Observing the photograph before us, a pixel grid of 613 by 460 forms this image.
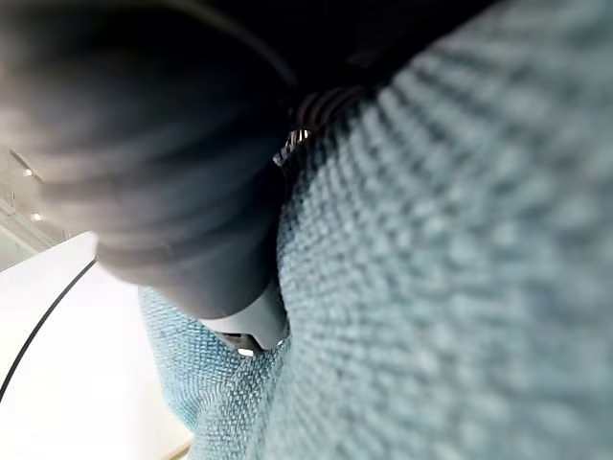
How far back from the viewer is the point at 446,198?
40 mm

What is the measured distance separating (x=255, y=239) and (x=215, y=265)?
0.012m

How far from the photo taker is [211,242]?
2.61 inches

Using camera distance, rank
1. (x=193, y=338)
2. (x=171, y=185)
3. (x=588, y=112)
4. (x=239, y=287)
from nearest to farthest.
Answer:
(x=588, y=112) < (x=171, y=185) < (x=239, y=287) < (x=193, y=338)

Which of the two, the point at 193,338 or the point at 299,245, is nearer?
the point at 299,245

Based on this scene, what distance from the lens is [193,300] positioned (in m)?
0.078

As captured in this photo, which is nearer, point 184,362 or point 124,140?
point 124,140

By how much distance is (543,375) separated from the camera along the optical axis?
0.113 ft

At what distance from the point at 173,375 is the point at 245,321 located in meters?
0.054

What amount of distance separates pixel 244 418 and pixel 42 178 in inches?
3.25

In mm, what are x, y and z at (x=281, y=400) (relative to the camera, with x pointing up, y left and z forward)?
(-41, 5, 76)

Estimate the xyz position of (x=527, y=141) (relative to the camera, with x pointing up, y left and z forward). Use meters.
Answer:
(0.012, -0.026, 0.034)

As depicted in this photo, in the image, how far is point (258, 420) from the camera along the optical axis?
8.5cm

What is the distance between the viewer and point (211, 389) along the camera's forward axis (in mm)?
109

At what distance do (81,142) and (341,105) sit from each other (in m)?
0.051

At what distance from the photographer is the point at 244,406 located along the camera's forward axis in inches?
3.66

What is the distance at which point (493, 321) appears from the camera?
0.038 meters

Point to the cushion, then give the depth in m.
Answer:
[450, 267], 0.039 m
